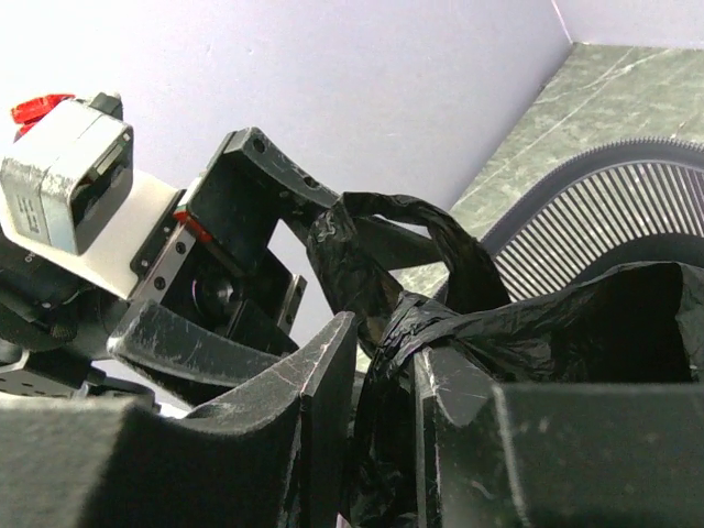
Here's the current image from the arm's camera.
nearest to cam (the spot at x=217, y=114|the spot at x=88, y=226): The spot at x=88, y=226.
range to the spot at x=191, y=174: 68.7 centimetres.
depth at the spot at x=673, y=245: 33.7 centimetres.
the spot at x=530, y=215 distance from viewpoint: 34.3 centimetres.
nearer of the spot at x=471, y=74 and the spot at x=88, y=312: The spot at x=88, y=312.
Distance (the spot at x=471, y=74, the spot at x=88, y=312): 71.9 centimetres.
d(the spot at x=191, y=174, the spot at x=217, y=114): 8.9 centimetres.
